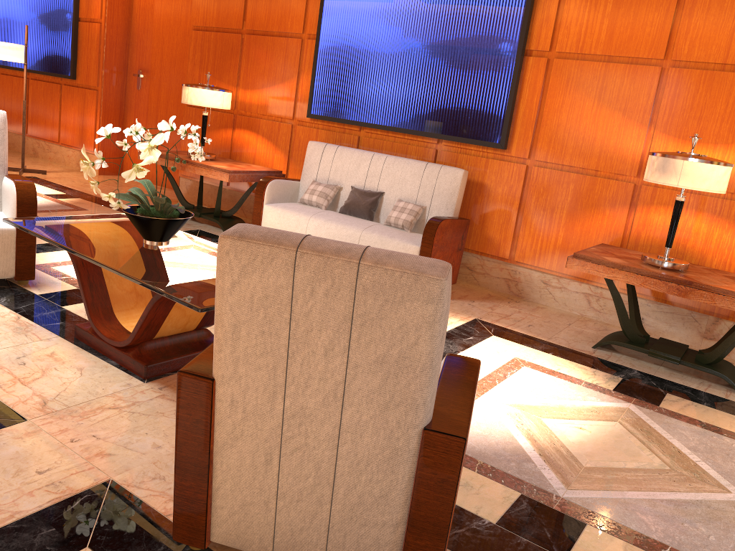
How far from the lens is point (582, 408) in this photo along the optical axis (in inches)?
123

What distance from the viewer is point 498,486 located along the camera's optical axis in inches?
91.8

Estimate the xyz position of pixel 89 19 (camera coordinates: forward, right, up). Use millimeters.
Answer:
(7831, -3424, 2846)

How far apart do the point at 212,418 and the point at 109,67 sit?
7.34 metres

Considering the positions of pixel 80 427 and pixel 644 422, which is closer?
pixel 80 427

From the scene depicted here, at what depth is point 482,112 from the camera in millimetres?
4996

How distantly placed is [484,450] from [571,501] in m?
0.39

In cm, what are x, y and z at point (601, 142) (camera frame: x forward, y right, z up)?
(457, 168, 77)

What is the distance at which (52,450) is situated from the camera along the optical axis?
84.9 inches

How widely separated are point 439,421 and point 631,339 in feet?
9.44

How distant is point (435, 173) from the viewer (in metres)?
5.03

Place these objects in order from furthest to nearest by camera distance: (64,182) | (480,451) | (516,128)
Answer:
(64,182), (516,128), (480,451)

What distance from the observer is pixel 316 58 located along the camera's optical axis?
584 centimetres

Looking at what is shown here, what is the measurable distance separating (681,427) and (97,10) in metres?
7.64

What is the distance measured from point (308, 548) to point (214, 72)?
5.84 m

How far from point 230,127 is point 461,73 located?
106 inches

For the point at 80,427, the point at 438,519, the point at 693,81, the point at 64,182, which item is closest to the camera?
the point at 438,519

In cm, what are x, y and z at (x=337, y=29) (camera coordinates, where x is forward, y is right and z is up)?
(569, -27, 197)

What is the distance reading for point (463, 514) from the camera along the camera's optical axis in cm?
214

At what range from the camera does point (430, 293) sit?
137 cm

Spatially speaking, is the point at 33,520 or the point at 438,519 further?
the point at 33,520

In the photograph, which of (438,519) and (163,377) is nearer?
(438,519)

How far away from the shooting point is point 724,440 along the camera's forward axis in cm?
301
